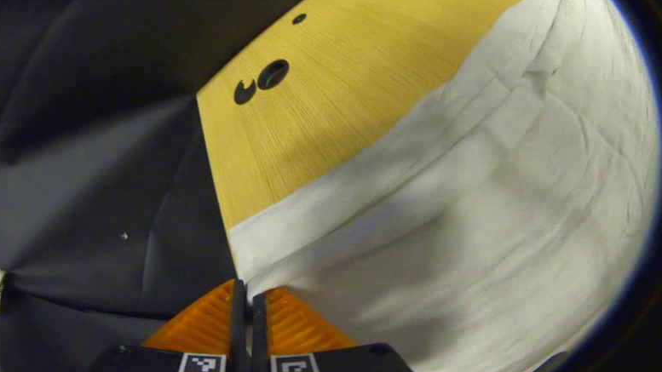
Query: Report the depth value at the surface at (81, 42). In centimetres, please. Format: JSON
Result: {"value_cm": 18.2}
Query: Compute the depth of the surface at (167, 87) in camera coordinates. In centimetres, please. Format: JSON
Result: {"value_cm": 36.2}
Query: Give me the direct distance from the surface at (80, 145) to the surface at (444, 206). In centimetres, please. Format: JSON
Result: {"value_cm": 48.8}
Query: How far apart are the surface at (403, 245) and the surface at (81, 42) in real space, point to point? In centimetres, please. Format: JSON
Result: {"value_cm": 42.4}
Query: Tell me: the surface at (444, 206) or the surface at (76, 183), which is nearer the camera? Format: JSON
Result: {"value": "surface at (444, 206)"}
